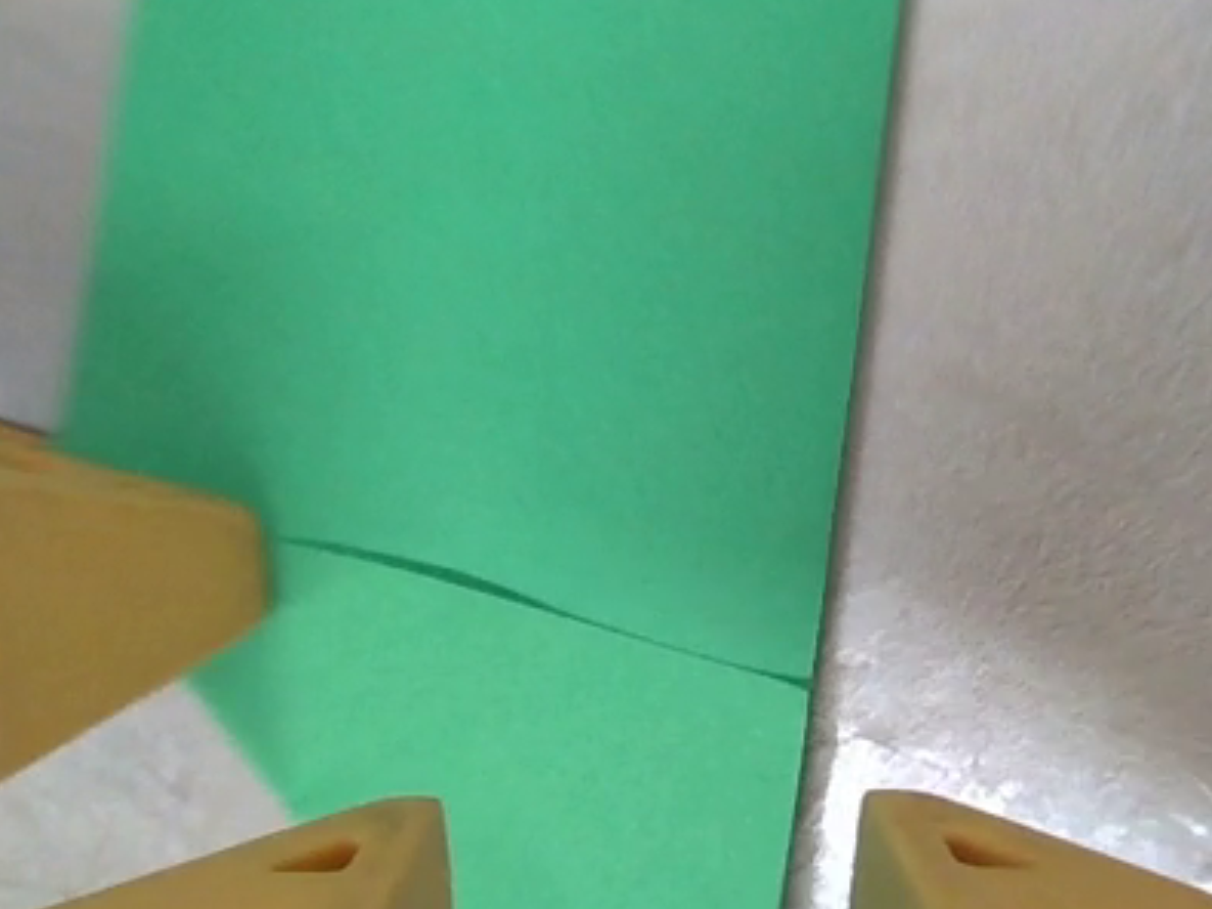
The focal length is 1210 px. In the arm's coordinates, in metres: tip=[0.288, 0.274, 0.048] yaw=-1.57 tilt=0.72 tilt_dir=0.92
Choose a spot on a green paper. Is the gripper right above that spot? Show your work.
Green paper: at (486, 222)
Where the gripper would land: (862, 727)
Offset right in the picture ≈ -0.049 m
Offset up in the picture ≈ 0.054 m
Picture right, in the arm's axes = (cos(yaw), sin(yaw)) = (cos(-1.57), sin(-1.57)) = (0.001, -1.000)
Picture up, in the arm's axes = (-sin(yaw), cos(yaw)) = (1.000, 0.001)
Move = offset right × picture right + offset up × picture up = -0.049 × (0.001, -1.000) + 0.054 × (1.000, 0.001) = (0.054, 0.049) m
Target = tip + move = (0.288, 0.274) + (0.054, 0.049) = (0.342, 0.323) m
Distance to move = √(0.054² + 0.049²) = 0.073 m
Lined up (within 0.02 m)? 0.073 ≥ 0.02, so no
